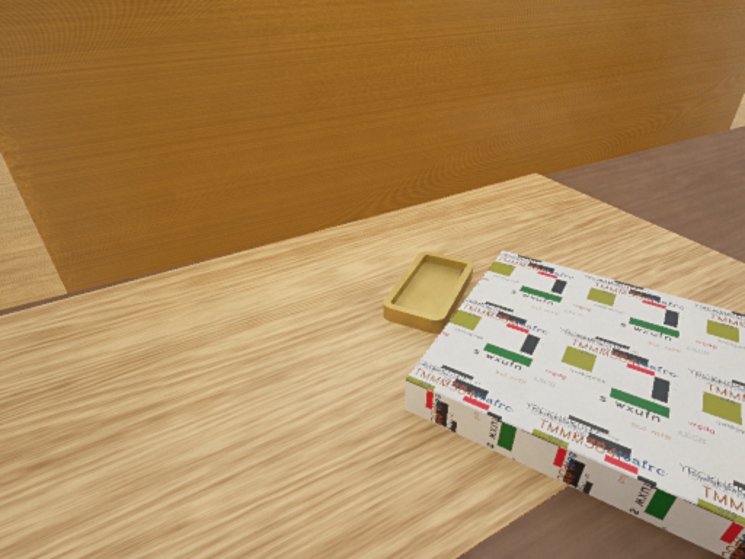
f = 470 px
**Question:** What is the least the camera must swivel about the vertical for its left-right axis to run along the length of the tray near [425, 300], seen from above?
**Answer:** about 64°

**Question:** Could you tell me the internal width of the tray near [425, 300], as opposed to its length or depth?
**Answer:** about 4 cm

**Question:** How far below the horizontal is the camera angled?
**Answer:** about 34°

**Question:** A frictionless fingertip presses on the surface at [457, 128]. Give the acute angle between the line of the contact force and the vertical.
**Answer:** about 90°

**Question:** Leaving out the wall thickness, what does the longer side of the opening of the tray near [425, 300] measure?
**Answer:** about 9 cm

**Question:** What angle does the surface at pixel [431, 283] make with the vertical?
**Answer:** about 90°

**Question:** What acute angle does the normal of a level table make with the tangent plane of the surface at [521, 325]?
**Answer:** about 90°

